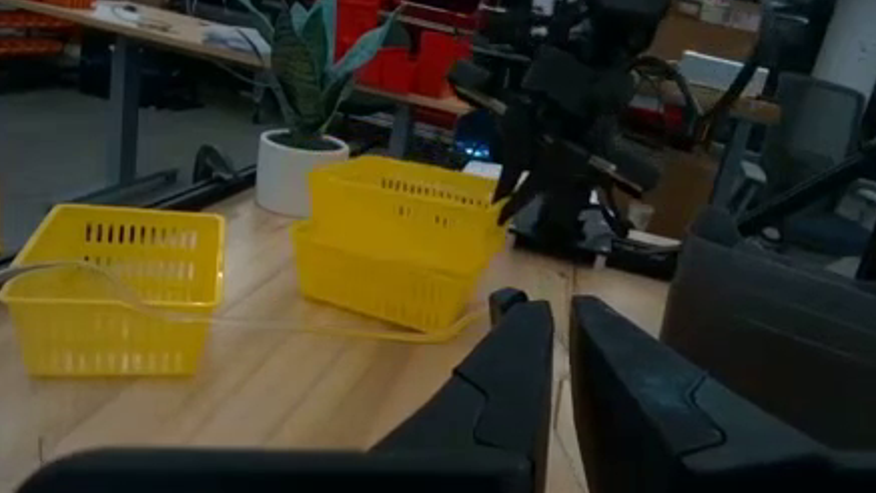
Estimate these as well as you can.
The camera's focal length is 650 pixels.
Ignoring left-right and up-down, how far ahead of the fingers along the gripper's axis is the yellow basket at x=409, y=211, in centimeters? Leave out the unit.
38.2
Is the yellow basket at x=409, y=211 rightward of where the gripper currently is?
No.
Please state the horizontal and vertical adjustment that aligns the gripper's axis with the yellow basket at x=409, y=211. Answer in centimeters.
left 9.0, down 11.3
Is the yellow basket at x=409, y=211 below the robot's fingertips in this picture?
No.
